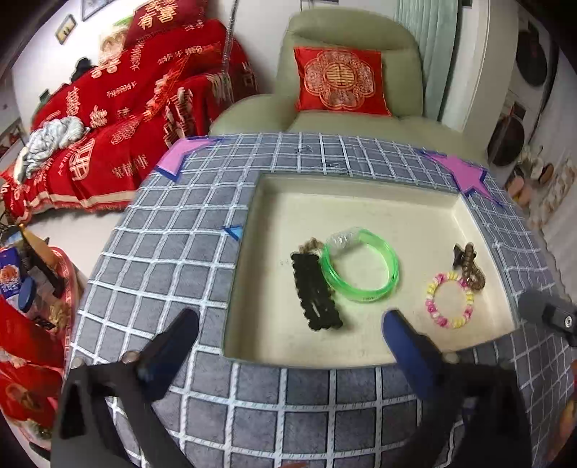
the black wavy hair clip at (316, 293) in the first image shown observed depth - 0.182m
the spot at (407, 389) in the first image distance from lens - 0.142m
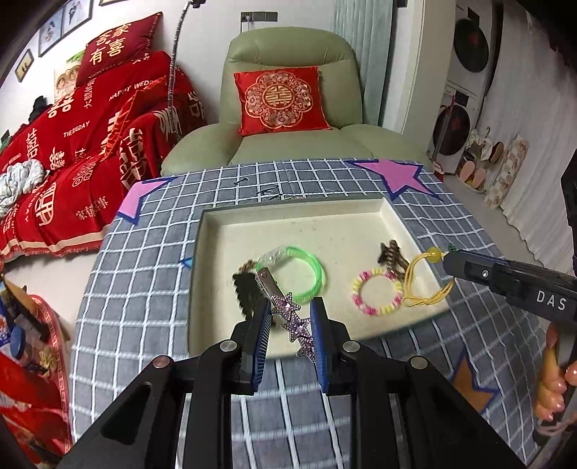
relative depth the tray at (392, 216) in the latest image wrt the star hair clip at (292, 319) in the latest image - 0.198m
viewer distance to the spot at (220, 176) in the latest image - 0.435m
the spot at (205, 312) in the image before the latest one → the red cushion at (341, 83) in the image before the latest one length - 0.974m
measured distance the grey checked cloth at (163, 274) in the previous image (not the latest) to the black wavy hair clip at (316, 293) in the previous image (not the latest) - 0.162m
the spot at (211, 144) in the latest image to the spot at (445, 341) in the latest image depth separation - 0.491m
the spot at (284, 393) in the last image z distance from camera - 0.183m
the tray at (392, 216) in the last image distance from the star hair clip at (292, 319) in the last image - 0.270m
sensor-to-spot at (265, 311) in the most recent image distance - 0.107m
